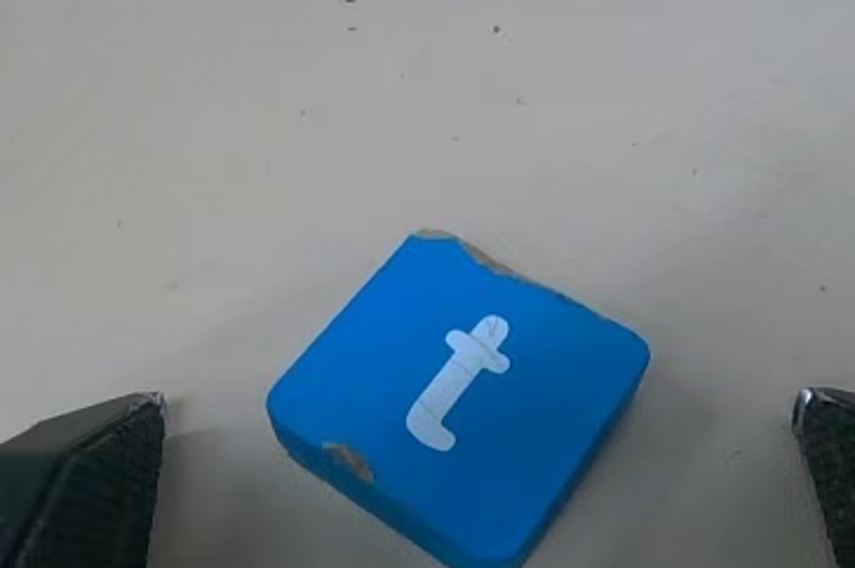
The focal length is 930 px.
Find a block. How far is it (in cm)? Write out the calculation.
Position in the image: (454, 402)
Endpoints: (339, 315), (581, 476)
Size in the image = √((581 − 339)² + (476 − 315)²) = 291 px
Real size ≈ 2.9 cm
Distance from the camera = focal length × real size ÷ size in the image = 930 × 2.9 ÷ 291 = 9.3 cm
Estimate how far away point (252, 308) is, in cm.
11.3
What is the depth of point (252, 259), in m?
0.116
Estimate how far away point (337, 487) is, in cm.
9.7
